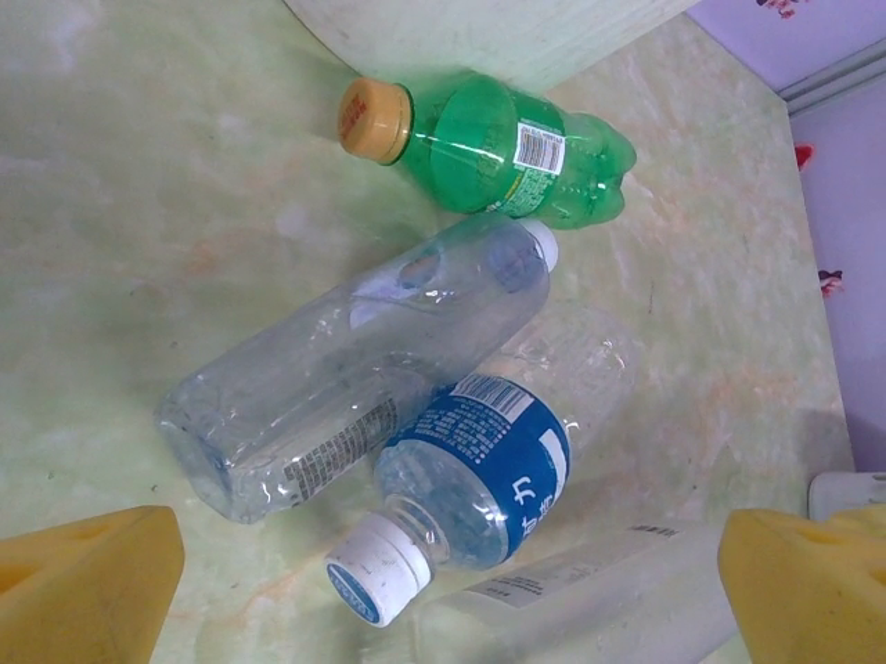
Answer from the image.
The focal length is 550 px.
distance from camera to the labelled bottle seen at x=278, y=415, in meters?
Around 0.15 meters.
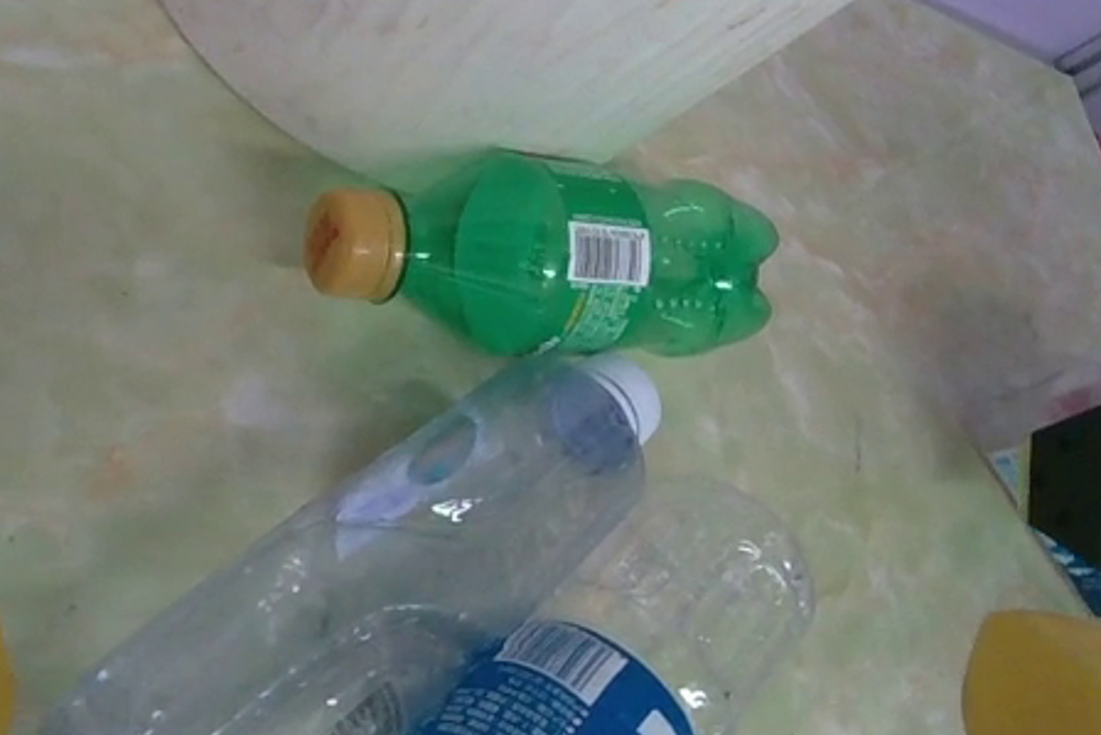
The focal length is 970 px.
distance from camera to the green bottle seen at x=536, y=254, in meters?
Around 0.27 meters.
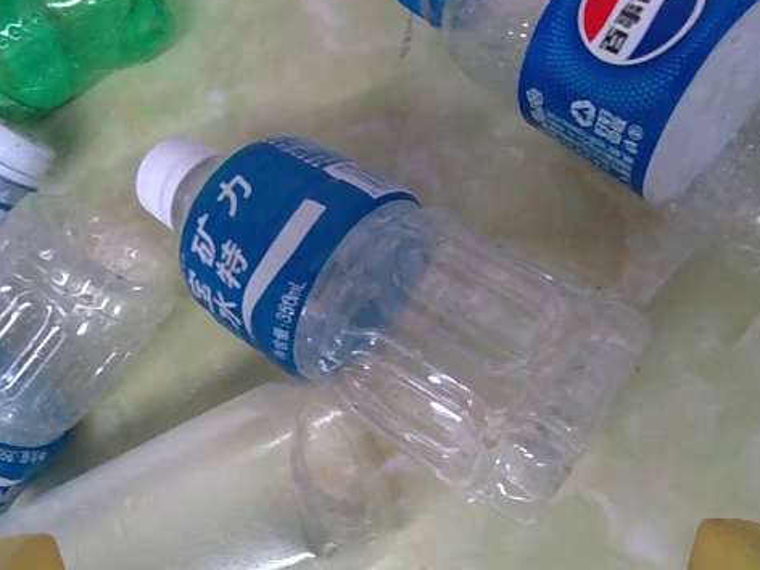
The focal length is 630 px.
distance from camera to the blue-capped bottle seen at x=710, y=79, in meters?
Around 0.13 meters.
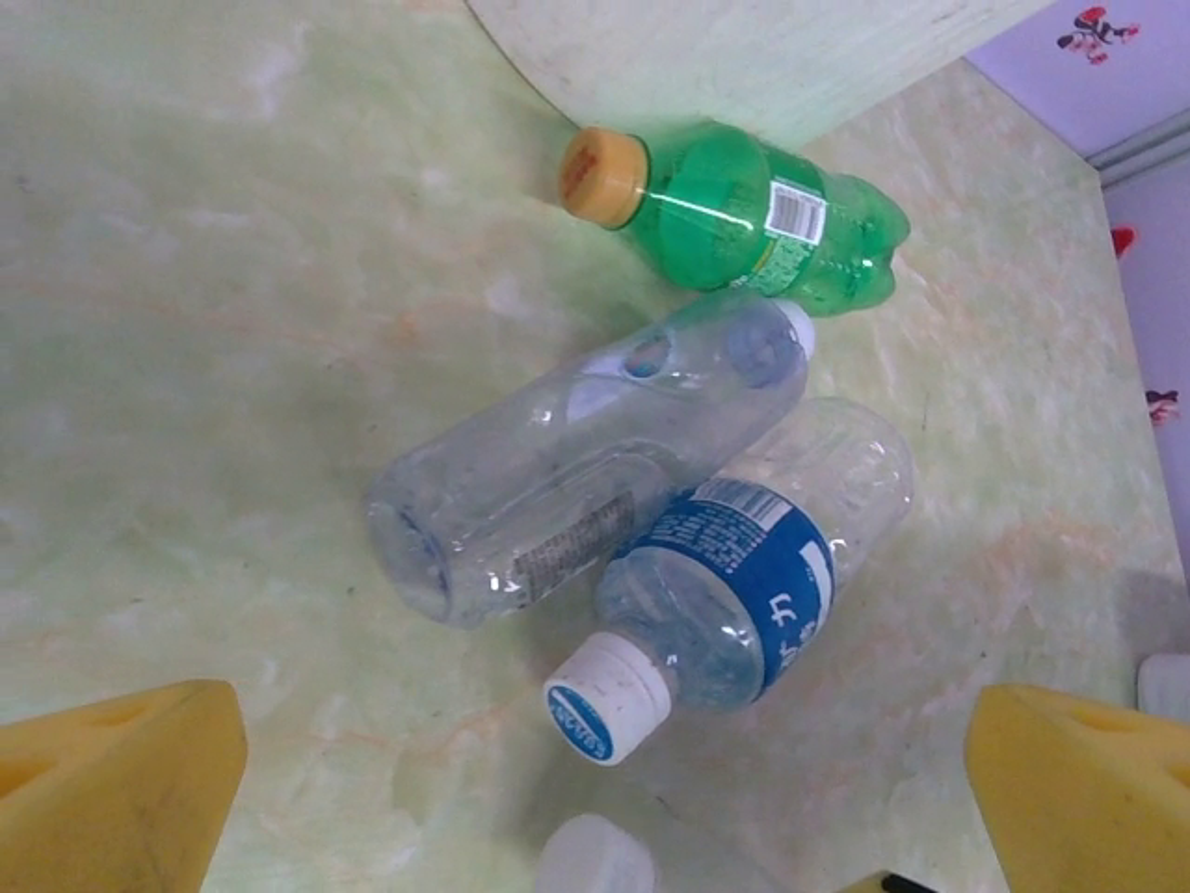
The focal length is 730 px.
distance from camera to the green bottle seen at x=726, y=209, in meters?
Around 0.26 meters.
